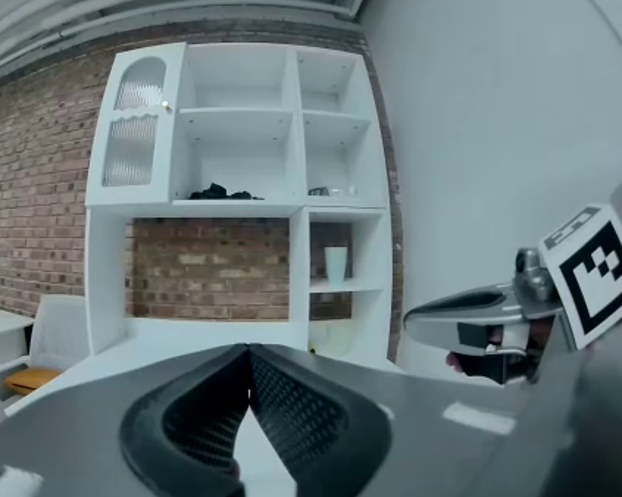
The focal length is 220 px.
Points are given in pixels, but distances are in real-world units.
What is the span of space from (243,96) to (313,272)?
34.17 inches

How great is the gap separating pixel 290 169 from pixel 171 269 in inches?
25.56

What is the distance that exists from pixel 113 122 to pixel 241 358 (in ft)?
2.819

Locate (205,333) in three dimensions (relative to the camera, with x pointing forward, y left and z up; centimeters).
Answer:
(78.3, 40.4, -34.6)

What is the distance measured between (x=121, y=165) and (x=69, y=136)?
748 mm

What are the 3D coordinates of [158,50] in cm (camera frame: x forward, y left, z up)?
(51.3, 51.8, 75.1)

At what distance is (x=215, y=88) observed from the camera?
80.6 cm

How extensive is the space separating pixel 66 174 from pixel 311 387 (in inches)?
54.72

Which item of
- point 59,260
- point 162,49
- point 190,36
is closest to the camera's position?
point 162,49

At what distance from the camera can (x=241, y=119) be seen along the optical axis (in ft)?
2.204

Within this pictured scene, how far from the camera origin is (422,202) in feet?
3.340

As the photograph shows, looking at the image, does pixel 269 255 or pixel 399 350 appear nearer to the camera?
pixel 269 255

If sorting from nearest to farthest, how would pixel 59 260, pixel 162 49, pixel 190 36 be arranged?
1. pixel 162 49
2. pixel 59 260
3. pixel 190 36

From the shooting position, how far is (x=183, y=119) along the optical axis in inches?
23.64

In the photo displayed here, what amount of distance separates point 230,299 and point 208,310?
4.38 inches

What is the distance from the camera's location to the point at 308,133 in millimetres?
811

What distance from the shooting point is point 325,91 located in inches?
37.60

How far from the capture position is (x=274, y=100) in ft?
2.907

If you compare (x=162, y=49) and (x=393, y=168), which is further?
(x=393, y=168)

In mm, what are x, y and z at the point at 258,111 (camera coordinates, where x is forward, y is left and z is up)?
(638, 154, 453)

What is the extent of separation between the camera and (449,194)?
0.878 m

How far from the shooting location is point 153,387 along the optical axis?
55mm

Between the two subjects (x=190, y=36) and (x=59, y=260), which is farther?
(x=190, y=36)
